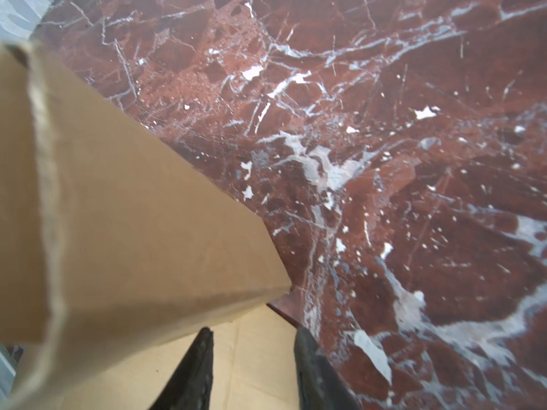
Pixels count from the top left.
How far must the end effector move forward until its tips are level with the cardboard near (255,382)?
2.5 cm.

which direction should the robot hand go, and how much, to face the cardboard near (255,382) straight on
Right: 0.5 cm / down: 7.7 cm.

